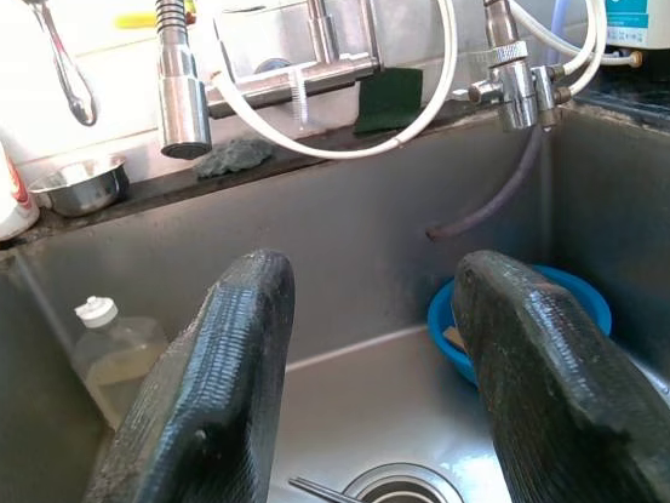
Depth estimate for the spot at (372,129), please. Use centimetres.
About 47.9 centimetres
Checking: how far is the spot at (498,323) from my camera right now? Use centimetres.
About 7.9 centimetres
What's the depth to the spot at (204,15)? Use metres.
About 0.414 metres
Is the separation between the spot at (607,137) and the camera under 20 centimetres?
No
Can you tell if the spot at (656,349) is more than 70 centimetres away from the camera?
No
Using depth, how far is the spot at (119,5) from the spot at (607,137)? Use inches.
About 18.3 inches
